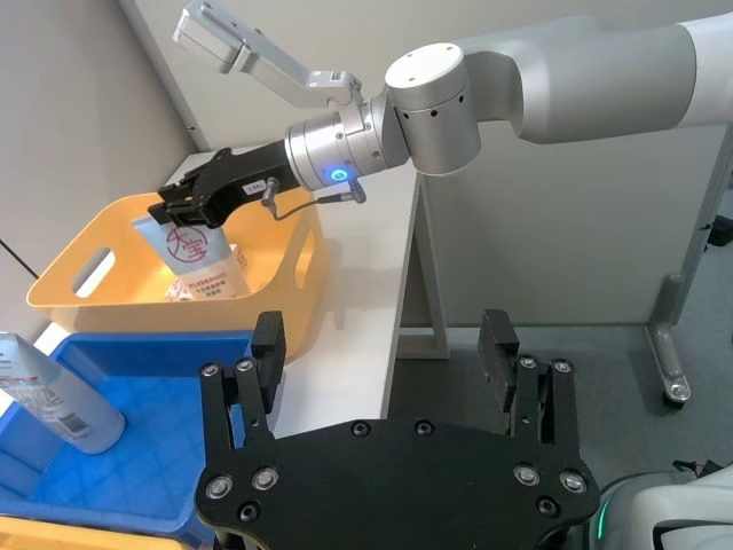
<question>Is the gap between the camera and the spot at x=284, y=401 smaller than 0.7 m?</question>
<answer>Yes</answer>
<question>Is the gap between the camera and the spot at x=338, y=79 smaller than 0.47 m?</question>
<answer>Yes</answer>
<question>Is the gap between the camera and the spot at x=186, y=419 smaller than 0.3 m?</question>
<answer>No</answer>
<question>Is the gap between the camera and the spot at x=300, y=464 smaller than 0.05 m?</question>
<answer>No</answer>
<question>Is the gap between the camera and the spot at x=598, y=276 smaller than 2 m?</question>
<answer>Yes</answer>
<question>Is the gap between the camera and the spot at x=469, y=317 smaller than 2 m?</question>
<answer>Yes</answer>
